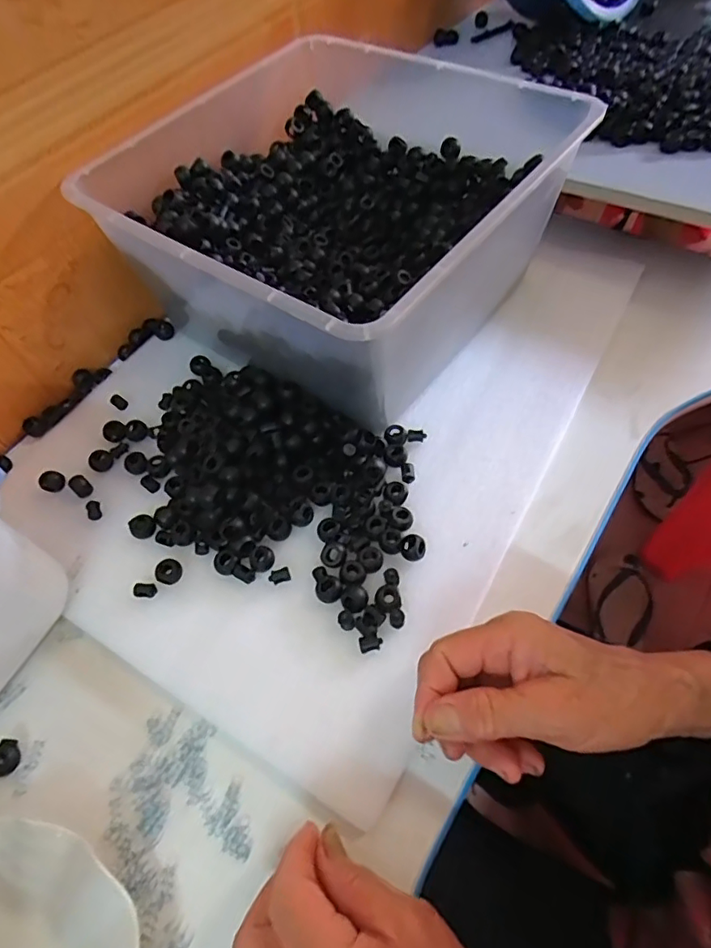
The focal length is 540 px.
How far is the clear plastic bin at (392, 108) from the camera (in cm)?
45.3
